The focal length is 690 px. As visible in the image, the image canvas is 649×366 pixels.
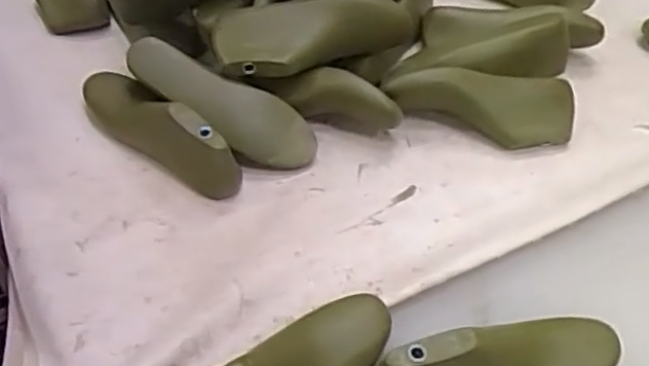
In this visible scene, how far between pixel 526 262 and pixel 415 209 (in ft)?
0.46

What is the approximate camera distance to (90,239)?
0.74 m

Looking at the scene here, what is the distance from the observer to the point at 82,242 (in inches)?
29.06

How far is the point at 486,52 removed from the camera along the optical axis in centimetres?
88.5

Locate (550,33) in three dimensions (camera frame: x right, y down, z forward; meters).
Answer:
(0.292, -0.192, 0.884)

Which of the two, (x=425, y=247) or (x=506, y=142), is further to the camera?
(x=506, y=142)

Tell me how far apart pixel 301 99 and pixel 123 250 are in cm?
27.6

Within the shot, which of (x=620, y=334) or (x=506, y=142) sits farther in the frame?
(x=506, y=142)

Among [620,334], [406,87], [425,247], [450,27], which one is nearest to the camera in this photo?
[620,334]

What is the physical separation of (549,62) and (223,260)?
49.2 cm

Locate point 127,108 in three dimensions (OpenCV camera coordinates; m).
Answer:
(-0.234, -0.088, 0.815)

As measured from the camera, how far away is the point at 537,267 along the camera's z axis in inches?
28.85

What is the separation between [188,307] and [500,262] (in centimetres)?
33.4

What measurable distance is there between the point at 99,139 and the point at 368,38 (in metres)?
0.35

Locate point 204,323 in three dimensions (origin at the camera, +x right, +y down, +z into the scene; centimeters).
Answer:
(-11.9, 13.9, 68.0)

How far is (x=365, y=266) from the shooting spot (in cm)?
74.1

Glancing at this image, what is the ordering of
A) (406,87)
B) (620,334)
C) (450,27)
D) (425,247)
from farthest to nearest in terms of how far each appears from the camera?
(450,27)
(406,87)
(425,247)
(620,334)

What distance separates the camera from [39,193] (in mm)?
761

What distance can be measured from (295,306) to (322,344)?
0.07 meters

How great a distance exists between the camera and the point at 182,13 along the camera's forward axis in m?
0.91

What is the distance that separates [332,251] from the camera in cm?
75.1

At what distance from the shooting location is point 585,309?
2.294 ft

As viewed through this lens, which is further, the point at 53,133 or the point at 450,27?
the point at 450,27
